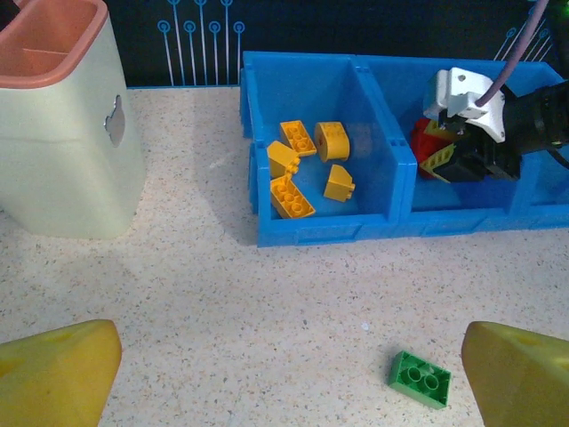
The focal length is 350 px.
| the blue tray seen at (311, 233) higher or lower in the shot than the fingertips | Higher |
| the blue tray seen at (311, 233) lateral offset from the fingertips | Right: 0.022 m |
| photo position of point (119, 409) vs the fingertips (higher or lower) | Lower |
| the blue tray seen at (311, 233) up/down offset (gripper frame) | Down: 0.111 m |
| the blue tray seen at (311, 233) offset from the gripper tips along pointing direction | 0.246 m |
